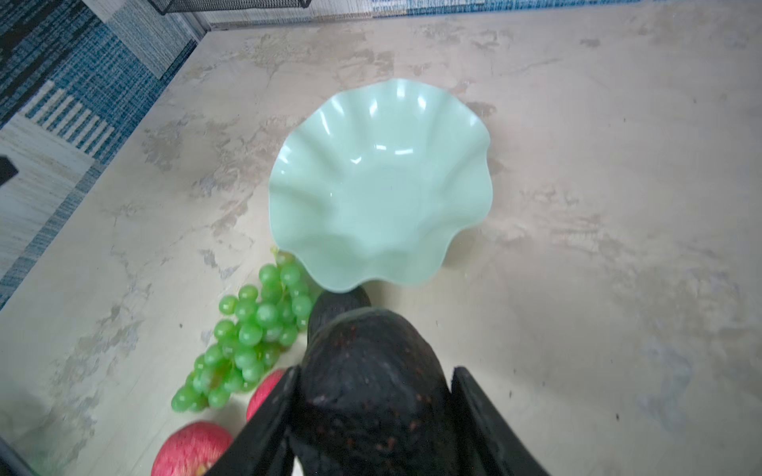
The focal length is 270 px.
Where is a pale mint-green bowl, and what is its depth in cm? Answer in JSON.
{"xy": [379, 177], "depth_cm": 32.7}
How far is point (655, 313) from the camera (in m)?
0.22
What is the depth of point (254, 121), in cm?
43.5
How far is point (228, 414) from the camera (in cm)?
26.4
